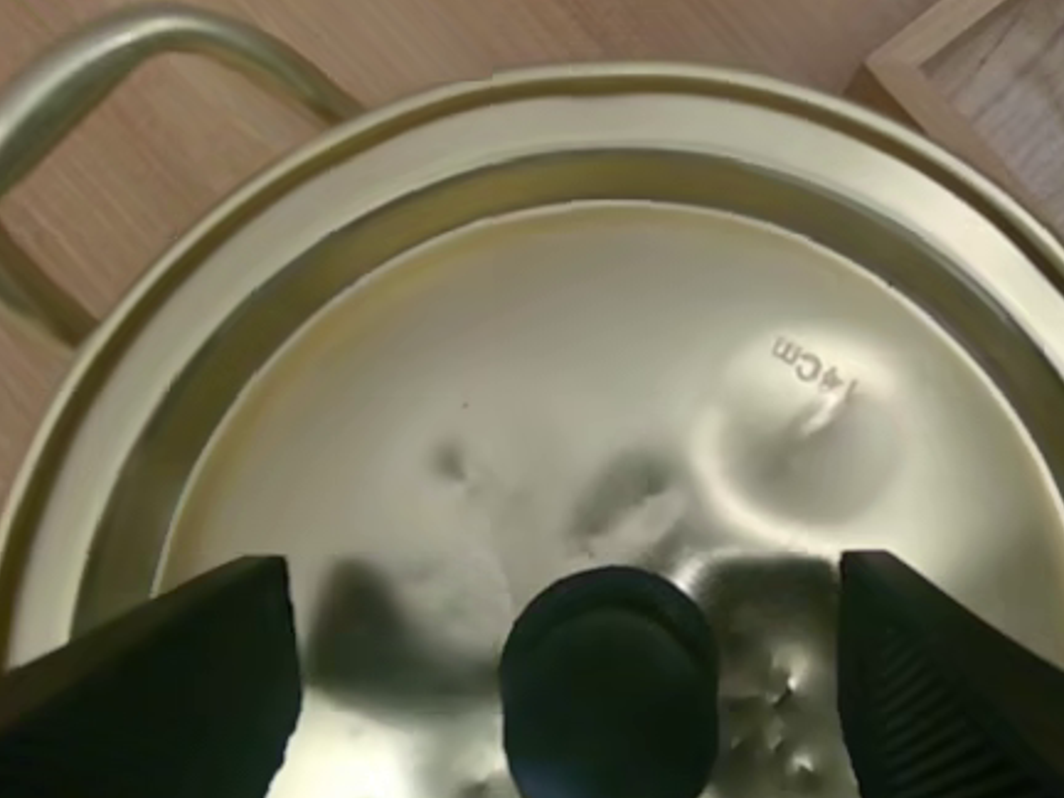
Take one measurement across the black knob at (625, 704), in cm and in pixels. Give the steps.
Actual span ≈ 2.3 cm
Opposite edges: (501, 704), (717, 704)
Apparent span = 717 − 501 = 216 px
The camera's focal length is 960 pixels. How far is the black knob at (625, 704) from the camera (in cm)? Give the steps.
Depth = focal length × actual span ÷ apparent span = 960 × 2.3 ÷ 216 = 10.2 cm
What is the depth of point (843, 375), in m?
0.135
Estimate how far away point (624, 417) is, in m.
0.132
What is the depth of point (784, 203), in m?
0.137
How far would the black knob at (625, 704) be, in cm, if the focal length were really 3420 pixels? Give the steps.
Depth = focal length × actual span ÷ apparent span = 3420 × 2.3 ÷ 216 = 36.4 cm
